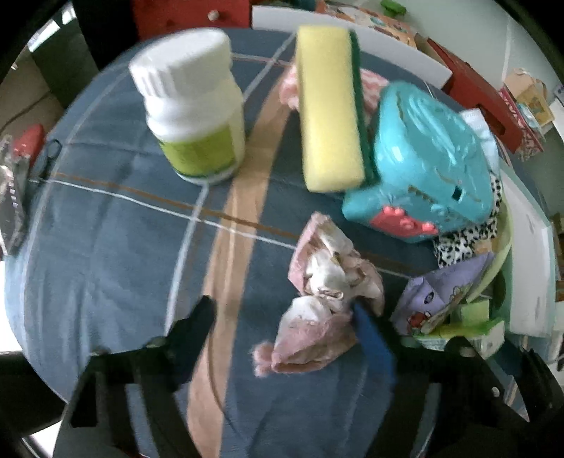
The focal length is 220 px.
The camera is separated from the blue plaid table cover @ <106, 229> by 12.5 cm.
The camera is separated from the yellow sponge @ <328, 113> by 8.3 cm.
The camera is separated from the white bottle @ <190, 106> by 7.7 cm.
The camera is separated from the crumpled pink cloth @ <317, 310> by 9.7 cm.
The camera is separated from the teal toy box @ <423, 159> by 7.0 cm.
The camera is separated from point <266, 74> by 17.5 cm.
